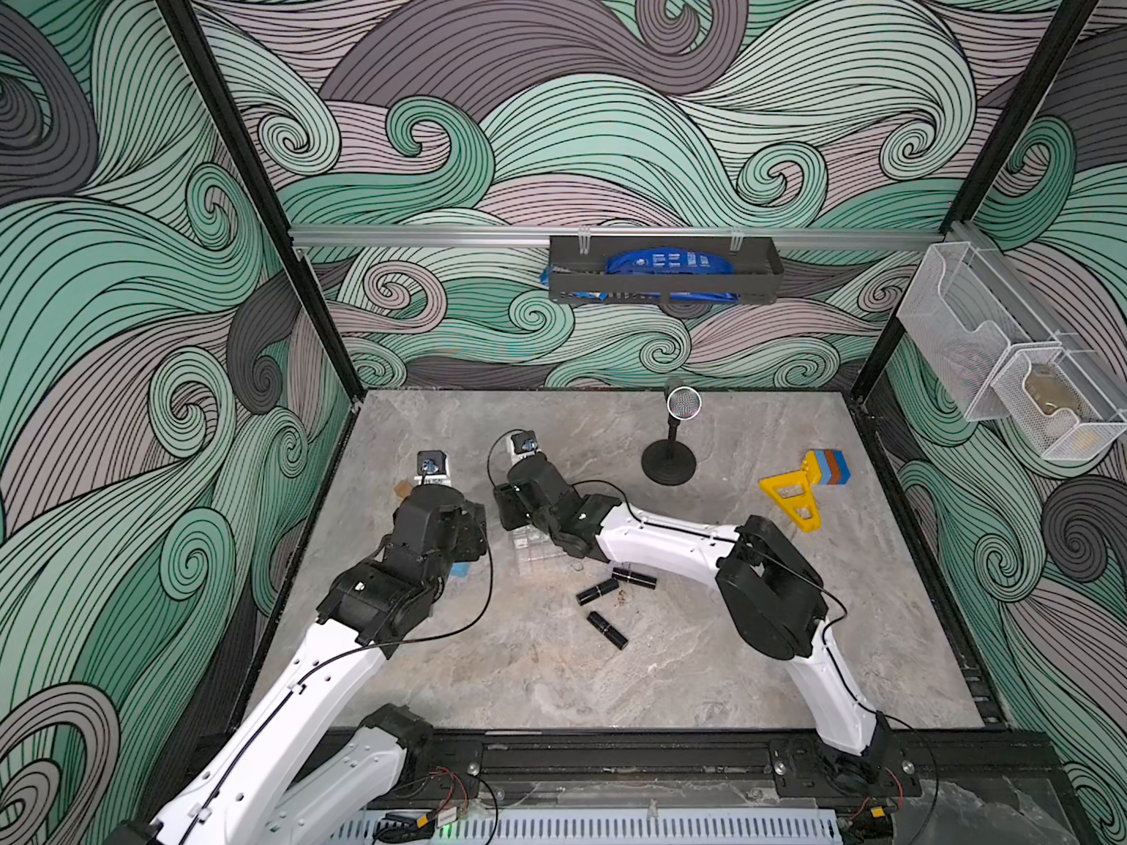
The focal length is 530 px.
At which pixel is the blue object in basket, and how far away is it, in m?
(645, 262), 0.944 m
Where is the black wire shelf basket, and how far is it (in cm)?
(585, 270), 94.6 cm
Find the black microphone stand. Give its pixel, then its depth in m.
(669, 462), 1.092 m
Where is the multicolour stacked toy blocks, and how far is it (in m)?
(833, 467), 1.061 m
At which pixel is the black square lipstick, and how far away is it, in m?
(620, 641), 0.853 m
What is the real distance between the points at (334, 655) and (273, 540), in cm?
60.0
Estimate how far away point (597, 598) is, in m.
0.908
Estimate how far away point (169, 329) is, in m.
0.716
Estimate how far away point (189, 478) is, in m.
0.753
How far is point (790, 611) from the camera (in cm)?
55.7
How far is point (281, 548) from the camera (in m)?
0.982
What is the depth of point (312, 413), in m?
1.098
